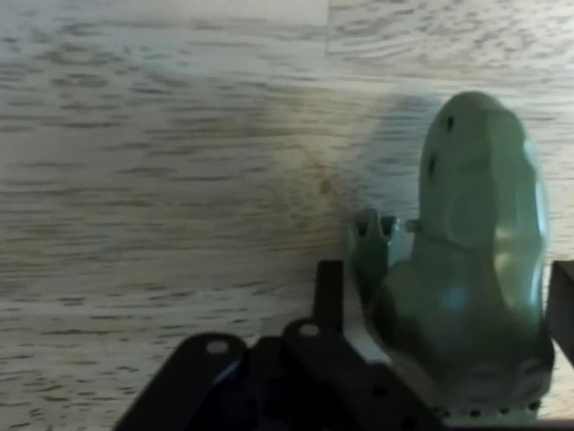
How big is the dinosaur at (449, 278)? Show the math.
Actual size ~ 7.4 cm
Edges: (441, 107), (456, 413)
Apparent size = sqrt((456 - 441)**2 + (413 - 107)**2) = 306 px
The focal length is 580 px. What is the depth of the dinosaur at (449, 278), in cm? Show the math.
Distance = focal length * actual size / apparent size = 580 * 7.4 / 306 = 14.0 cm
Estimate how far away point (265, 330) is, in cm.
17.3
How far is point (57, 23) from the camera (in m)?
0.13
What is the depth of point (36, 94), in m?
0.13
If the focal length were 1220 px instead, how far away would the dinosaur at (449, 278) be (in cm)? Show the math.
Distance = focal length * actual size / apparent size = 1220 * 7.4 / 306 = 29.5 cm
